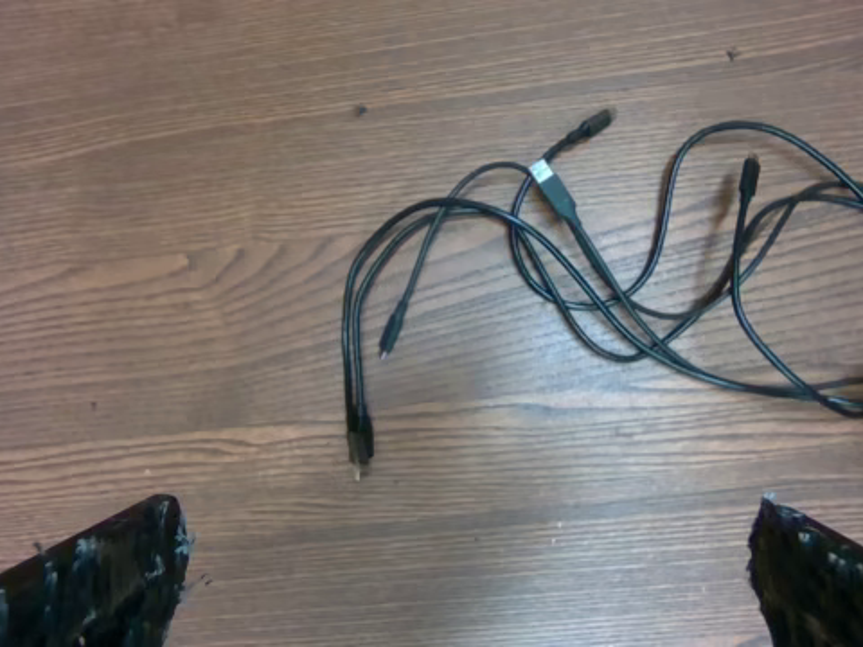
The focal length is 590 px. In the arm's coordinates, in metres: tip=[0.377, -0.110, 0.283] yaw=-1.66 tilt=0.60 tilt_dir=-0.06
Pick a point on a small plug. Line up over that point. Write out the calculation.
Small plug: at (392, 326)
Going straight down, the gripper lands at: (482, 437)
Error right in the picture: about -0.061 m
Error up in the picture: about 0.073 m
Picture right, in the arm's axes = (cos(yaw), sin(yaw)) = (cos(-1.66), sin(-1.66)) = (-0.089, -0.996)
Picture up, in the arm's axes = (-sin(yaw), cos(yaw)) = (0.996, -0.089)
Move = error right * picture right + error up * picture up = -0.061 * (-0.089, -0.996) + 0.073 * (0.996, -0.089) = (0.078, 0.054) m
Target = tip + move = (0.377, -0.110) + (0.078, 0.054) = (0.455, -0.056) m
Distance to move = sqrt(0.078^2 + 0.054^2) = 0.095 m
Lined up before moving (within 0.02 m)? 0.095 >= 0.02, so no
